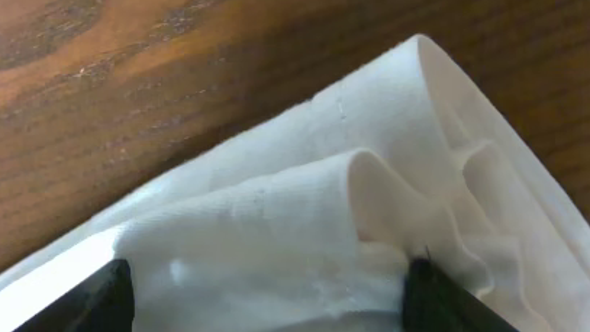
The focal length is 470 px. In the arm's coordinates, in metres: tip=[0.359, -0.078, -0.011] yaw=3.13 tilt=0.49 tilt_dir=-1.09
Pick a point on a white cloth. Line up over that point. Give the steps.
White cloth: pixel (268, 237)
Spot straight below the gripper: (271, 299)
Error right in the image ≈ 0.000 m
Error up in the image ≈ 0.013 m
Image right, in the arm's axes = (cos(yaw), sin(yaw)) = (cos(3.13), sin(3.13)) = (-1.000, 0.012)
Image up, in the arm's axes = (-sin(yaw), cos(yaw)) = (-0.012, -1.000)
Move = error right * image right + error up * image up = 0.000 * (-1.000, 0.012) + 0.013 * (-0.012, -1.000) = (0.000, -0.013) m
New position = tip + move = (0.359, -0.078) + (0.000, -0.013) = (0.359, -0.091) m
Length of the move = sqrt(0.000^2 + (-0.013)^2) = 0.013 m
Lined up before moving (within 0.02 m)? 0.013 < 0.02, so yes
